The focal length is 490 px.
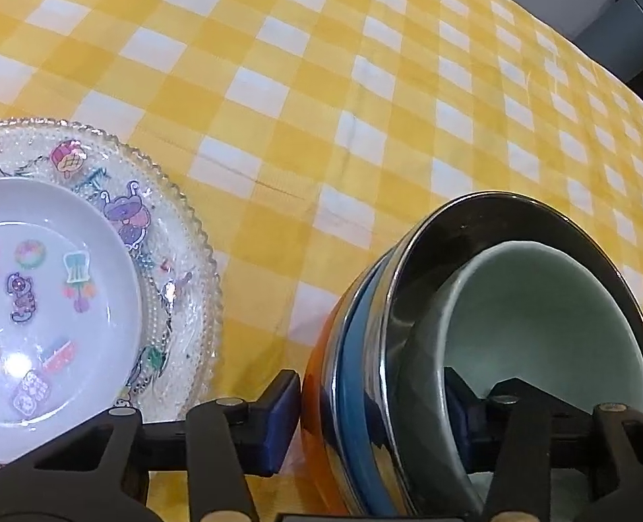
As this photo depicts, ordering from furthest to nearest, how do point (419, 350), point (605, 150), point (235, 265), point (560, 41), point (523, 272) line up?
point (560, 41), point (605, 150), point (235, 265), point (523, 272), point (419, 350)

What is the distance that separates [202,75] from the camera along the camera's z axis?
0.239 m

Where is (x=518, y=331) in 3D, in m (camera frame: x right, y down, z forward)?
(0.066, 0.024, 0.155)

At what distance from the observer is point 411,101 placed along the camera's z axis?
30.1 cm

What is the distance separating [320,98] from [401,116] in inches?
2.15

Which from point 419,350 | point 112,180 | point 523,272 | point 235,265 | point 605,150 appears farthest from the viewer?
point 605,150

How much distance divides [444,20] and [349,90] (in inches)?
6.38

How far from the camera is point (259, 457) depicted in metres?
0.100

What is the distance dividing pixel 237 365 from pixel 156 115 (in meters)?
0.122

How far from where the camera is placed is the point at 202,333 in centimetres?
16.9

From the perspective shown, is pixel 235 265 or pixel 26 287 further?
pixel 235 265

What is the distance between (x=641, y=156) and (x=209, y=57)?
45.4 cm

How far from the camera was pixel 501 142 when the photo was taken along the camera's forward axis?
0.326 meters

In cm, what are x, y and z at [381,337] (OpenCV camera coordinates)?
(1.3, 1.7, 11.0)

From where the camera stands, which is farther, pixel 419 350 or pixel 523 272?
pixel 523 272

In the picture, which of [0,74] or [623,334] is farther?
[0,74]

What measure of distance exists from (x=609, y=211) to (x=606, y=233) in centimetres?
3.0

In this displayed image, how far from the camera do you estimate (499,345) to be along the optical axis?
0.519 feet

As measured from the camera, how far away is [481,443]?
100 millimetres

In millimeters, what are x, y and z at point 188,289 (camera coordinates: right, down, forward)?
(-48, 10, 174)

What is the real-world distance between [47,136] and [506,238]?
17.5 centimetres

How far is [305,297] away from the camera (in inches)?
8.36

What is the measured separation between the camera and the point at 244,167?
0.227 m
